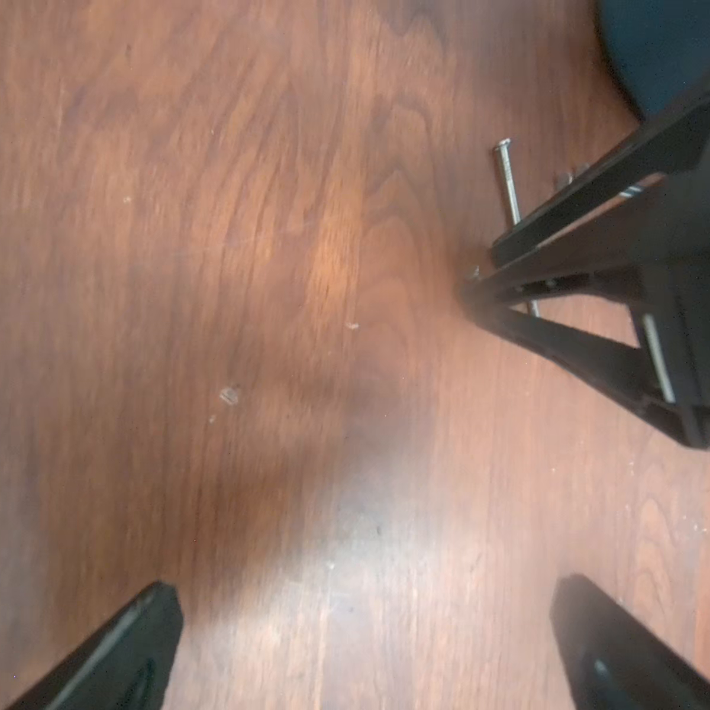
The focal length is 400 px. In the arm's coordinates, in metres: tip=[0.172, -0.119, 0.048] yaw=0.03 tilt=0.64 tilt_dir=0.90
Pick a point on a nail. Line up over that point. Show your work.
Nail: at (509, 185)
Spot straight below the gripper: (321, 525)
Offset right in the image ≈ 0.079 m
Offset up in the image ≈ 0.117 m
Image right, in the arm's axes = (cos(yaw), sin(yaw)) = (cos(0.03), sin(0.03)) = (1.000, 0.030)
Image up, in the arm's axes = (-sin(yaw), cos(yaw)) = (-0.030, 1.000)
Move = offset right · image right + offset up · image up = 0.079 · (1.000, 0.030) + 0.117 · (-0.030, 1.000) = (0.075, 0.119) m
Target = tip + move = (0.172, -0.119) + (0.075, 0.119) = (0.247, 0.000) m
Distance to move = √(0.075² + 0.119²) = 0.141 m
Lined up already (within 0.02 m)? 0.141 ≥ 0.02, so no
